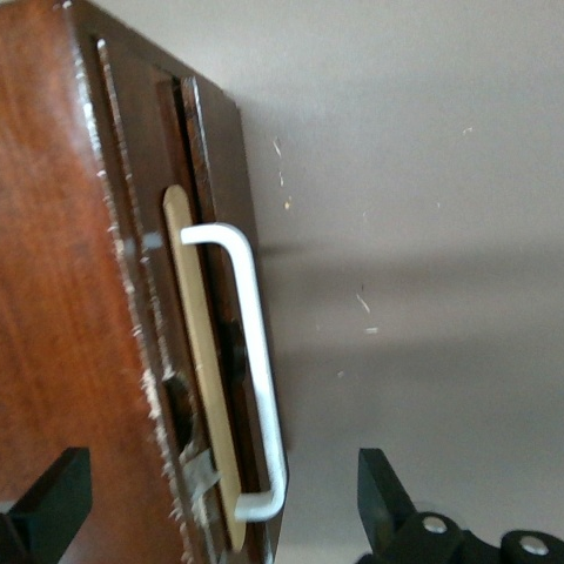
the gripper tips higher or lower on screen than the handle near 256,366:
Lower.
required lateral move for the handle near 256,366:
Right.
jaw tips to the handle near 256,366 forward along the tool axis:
6.6 cm.
